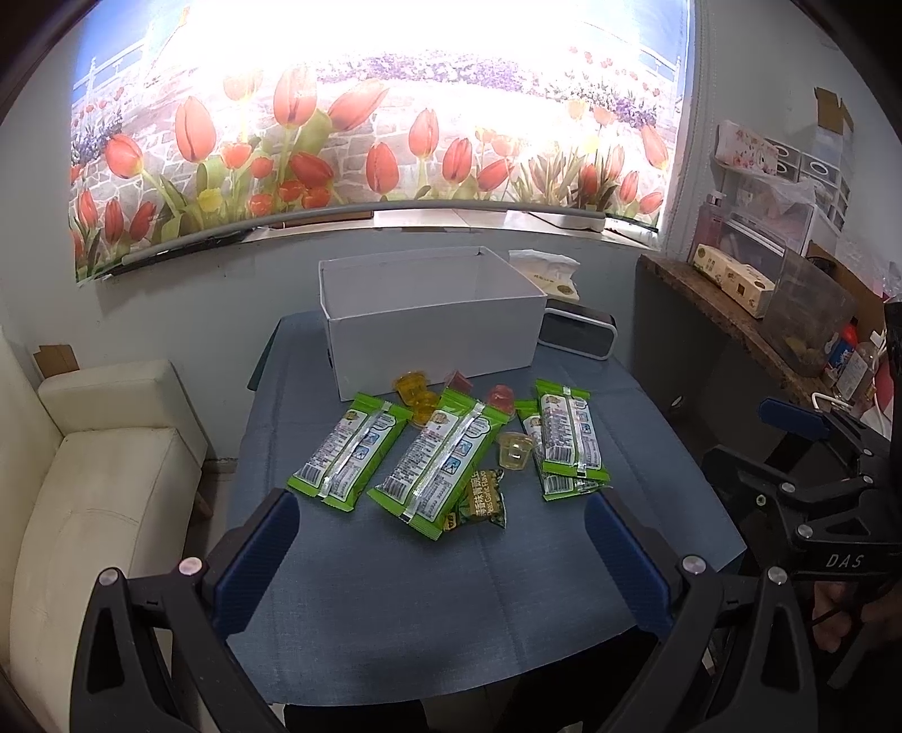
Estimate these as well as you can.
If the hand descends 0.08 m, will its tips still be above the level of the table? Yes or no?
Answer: Yes
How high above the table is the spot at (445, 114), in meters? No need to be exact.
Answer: 0.36 m
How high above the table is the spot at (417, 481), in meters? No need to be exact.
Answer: 0.03 m
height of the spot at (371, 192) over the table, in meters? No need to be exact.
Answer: 0.20 m
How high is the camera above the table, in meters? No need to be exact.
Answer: 0.30 m
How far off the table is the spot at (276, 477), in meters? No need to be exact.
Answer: 0.00 m
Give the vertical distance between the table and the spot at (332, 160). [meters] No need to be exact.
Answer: 0.27 m
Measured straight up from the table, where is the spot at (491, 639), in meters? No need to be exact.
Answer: 0.00 m
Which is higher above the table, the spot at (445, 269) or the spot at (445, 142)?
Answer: The spot at (445, 142)
